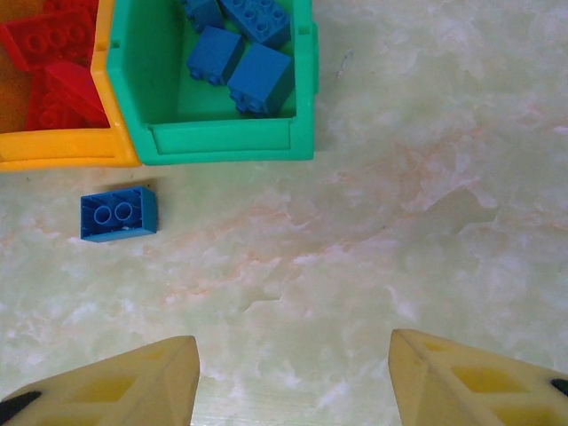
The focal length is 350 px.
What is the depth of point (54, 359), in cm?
24.8
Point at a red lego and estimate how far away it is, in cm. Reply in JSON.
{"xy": [36, 42], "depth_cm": 25.6}
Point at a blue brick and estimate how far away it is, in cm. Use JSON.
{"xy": [261, 83], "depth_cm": 23.7}
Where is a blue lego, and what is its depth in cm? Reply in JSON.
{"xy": [125, 213], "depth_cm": 25.0}
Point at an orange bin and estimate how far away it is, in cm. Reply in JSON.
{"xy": [77, 146], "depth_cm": 23.9}
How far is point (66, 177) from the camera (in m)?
0.28
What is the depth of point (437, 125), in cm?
25.3
